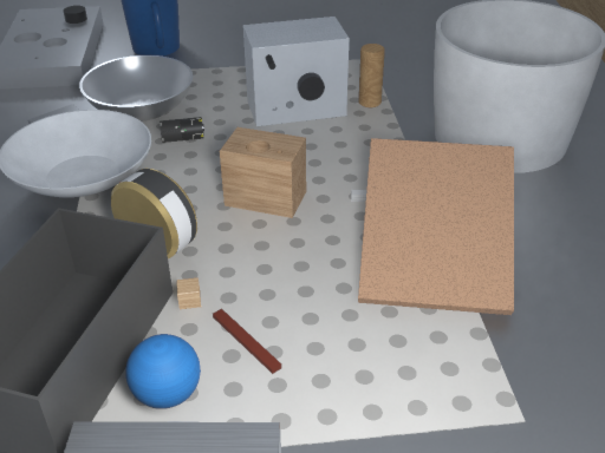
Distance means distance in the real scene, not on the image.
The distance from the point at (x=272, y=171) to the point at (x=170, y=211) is 122 mm.
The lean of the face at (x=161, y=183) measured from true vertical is 71 deg.
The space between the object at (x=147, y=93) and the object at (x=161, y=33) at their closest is 55 mm.
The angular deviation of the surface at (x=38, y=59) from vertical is 90 deg.
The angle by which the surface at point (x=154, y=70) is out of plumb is 33 deg.
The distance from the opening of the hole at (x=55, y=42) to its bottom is 8 mm.
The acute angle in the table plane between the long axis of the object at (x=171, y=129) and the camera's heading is 80 deg.
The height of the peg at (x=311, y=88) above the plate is 11 mm.
